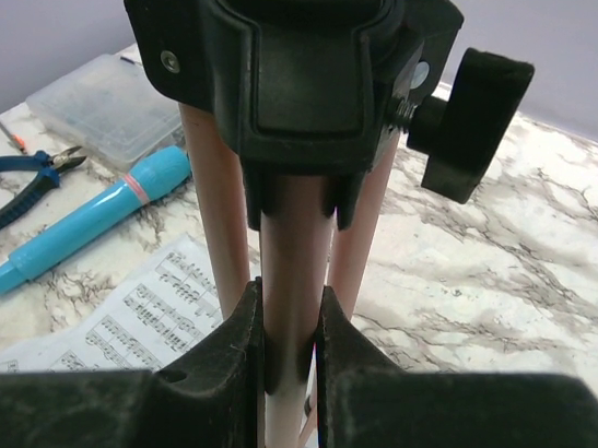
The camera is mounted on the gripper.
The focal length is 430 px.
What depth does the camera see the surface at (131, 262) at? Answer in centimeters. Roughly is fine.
44 cm
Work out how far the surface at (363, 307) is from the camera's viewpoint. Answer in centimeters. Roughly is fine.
39 cm
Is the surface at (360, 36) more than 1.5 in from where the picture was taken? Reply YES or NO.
YES
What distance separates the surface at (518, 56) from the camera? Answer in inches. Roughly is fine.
21 in
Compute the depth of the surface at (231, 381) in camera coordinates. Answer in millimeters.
70 mm
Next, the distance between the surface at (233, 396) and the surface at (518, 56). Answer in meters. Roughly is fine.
0.59 m
